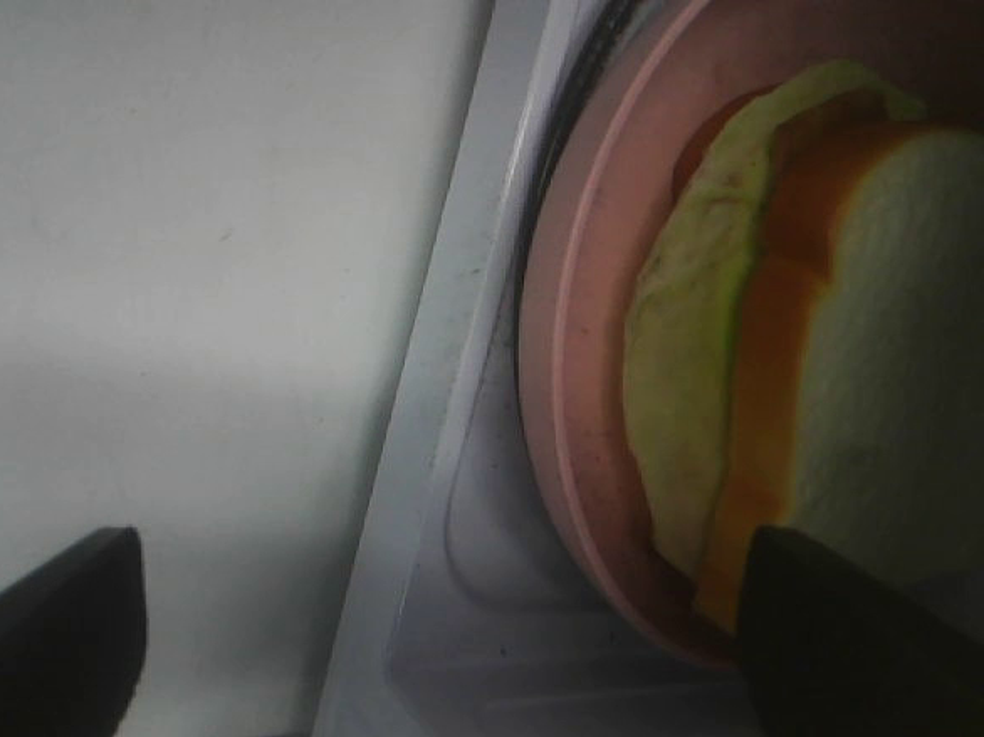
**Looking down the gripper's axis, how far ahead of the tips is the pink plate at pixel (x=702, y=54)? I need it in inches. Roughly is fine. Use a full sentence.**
Measured along the approach axis, the fingertips are short of the pink plate at pixel (x=702, y=54) by 5 inches.

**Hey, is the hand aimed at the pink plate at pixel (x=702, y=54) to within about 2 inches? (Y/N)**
N

